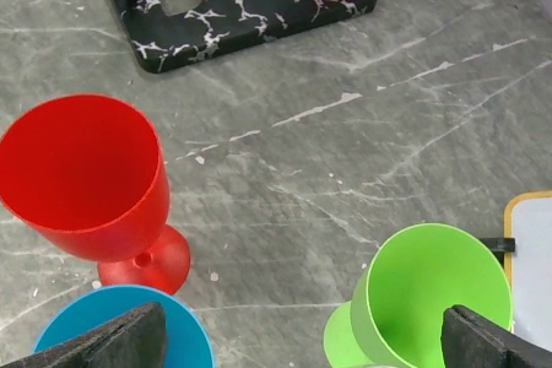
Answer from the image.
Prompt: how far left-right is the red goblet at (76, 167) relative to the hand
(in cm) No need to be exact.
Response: 15 centimeters to the left

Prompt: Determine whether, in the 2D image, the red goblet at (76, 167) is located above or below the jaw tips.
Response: Above

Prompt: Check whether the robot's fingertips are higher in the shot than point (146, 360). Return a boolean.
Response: True

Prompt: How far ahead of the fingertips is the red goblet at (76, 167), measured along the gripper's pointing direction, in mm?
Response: Around 146 millimeters

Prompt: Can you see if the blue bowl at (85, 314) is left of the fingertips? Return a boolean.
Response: True

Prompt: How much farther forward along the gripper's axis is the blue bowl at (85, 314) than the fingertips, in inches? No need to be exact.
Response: Around 2 inches

